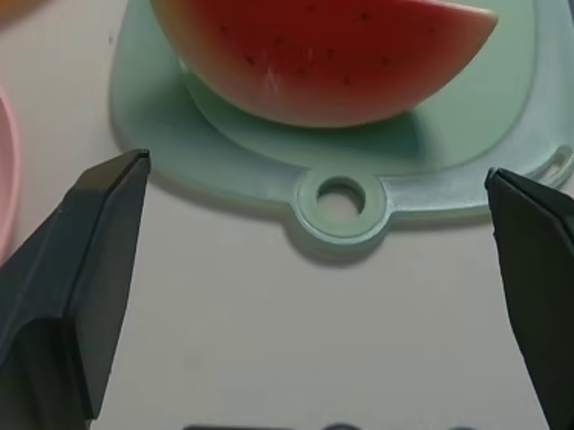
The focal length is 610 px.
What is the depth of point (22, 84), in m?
0.255
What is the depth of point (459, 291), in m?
0.199
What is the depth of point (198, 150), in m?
0.229
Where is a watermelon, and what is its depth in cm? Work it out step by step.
Location: (314, 40)
Opposite edges: (160, 22), (450, 80)
Size in pixels = sqrt((450 - 160)^2 + (80 - 22)^2) = 296 px
Physical size ≈ 10.2 cm
Depth = focal length * physical size / size in pixels = 610 * 10.2 / 296 = 21.0 cm
